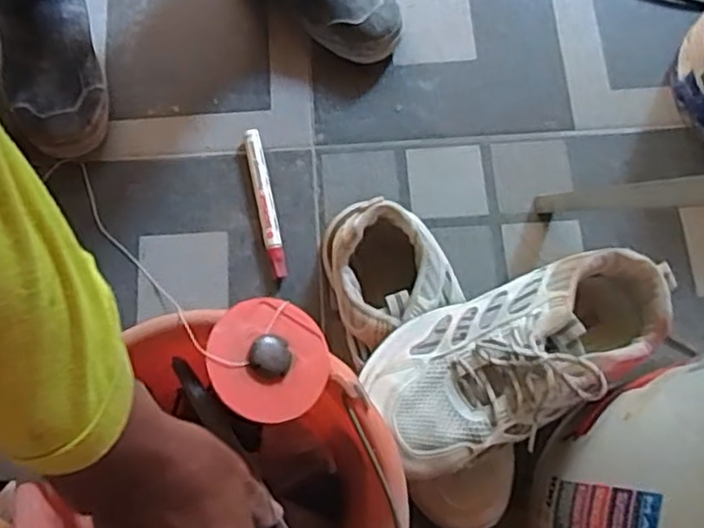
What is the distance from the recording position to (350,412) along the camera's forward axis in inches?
17.46

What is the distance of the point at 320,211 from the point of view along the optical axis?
65.4 cm

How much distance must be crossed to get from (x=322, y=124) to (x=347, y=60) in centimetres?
7.6

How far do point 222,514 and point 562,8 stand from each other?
60.7 cm

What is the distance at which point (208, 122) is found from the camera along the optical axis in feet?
2.208

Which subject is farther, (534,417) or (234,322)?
(534,417)

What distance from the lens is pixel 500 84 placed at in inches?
27.27

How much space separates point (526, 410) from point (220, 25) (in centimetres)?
48.9

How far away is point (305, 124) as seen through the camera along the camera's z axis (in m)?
0.675

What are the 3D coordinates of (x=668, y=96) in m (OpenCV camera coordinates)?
(0.306, -0.163, 0.684)

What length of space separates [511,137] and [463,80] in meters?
0.075

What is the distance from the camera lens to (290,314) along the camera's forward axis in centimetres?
45.0

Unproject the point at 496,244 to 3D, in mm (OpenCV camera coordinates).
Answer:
(132, -18, 647)

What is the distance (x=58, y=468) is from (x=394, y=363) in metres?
0.264

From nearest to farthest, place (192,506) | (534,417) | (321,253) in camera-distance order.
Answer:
(192,506) < (534,417) < (321,253)

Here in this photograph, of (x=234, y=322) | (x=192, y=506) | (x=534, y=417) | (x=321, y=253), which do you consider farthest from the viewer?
(x=321, y=253)

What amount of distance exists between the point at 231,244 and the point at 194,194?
0.064 metres

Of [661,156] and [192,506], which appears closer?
[192,506]

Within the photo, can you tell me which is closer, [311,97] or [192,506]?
[192,506]

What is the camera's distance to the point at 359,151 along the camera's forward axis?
26.20 inches

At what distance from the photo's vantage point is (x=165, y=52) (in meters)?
0.699

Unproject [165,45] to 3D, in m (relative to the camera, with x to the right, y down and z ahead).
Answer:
(-0.195, -0.228, 0.702)

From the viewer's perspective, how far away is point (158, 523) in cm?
33.4
